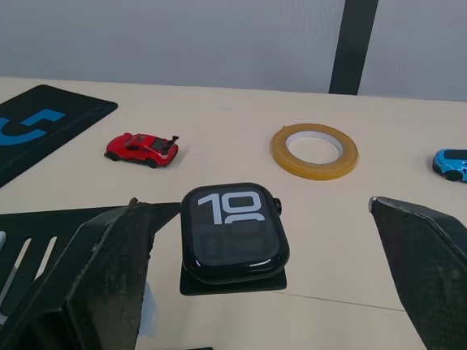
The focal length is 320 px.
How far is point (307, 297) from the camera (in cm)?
28.1
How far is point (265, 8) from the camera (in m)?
0.621
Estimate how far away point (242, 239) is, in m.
0.095
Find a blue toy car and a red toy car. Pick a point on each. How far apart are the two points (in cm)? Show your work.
Blue toy car: at (461, 166), depth ≈ 37.7 cm
Red toy car: at (141, 149), depth ≈ 42.7 cm
Offset across the image ≈ 39.5 cm
Depth offset = 42.7 - 37.7 = 5.0 cm
Total distance = √(offset across the image² + depth offset²) = √(39.5² + 5.0²) = 39.8 cm
